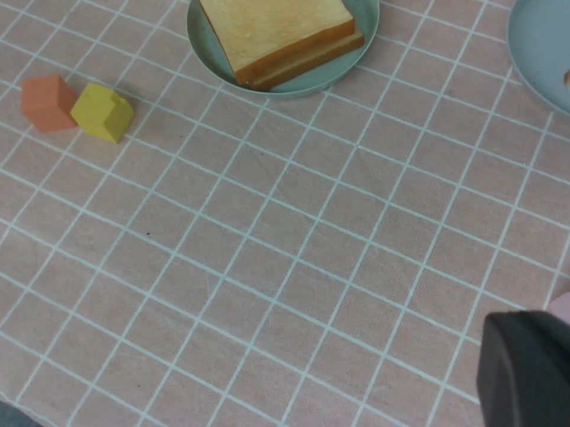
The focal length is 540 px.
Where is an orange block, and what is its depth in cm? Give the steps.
Position in the image: (48, 96)
Endpoints: (45, 77), (52, 130)
Size in the image = √((52 - 45)² + (130 - 77)²) = 53 px
Real size ≈ 4.9 cm
Distance = focal length · real size / size in the image = 540 · 4.9 / 53 = 49.9 cm
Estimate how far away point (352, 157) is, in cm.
48.4
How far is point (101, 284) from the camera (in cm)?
45.6
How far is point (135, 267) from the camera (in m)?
0.459
